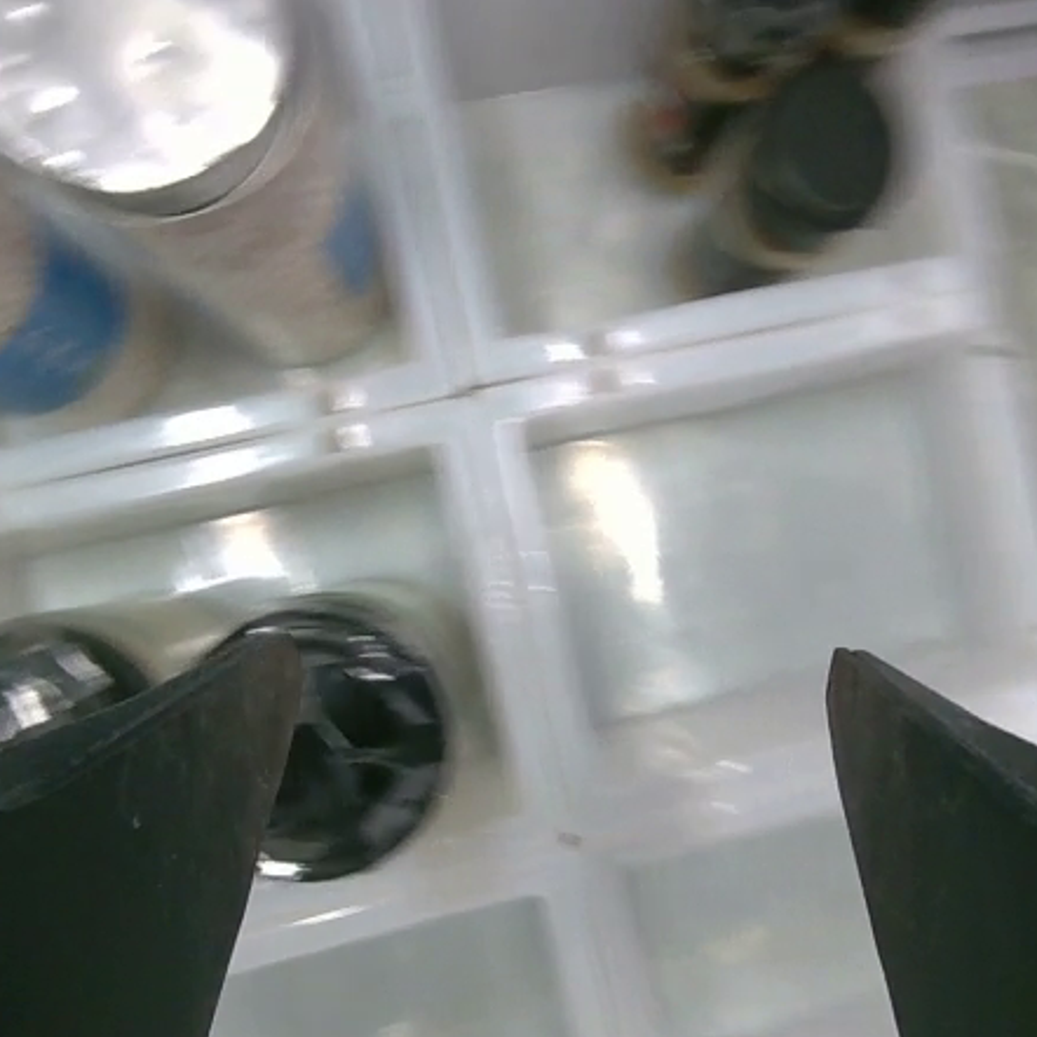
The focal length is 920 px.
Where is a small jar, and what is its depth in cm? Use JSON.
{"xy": [819, 165], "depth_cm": 21.6}
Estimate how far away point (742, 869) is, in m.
0.33
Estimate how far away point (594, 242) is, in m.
0.32
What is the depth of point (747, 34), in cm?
22.2
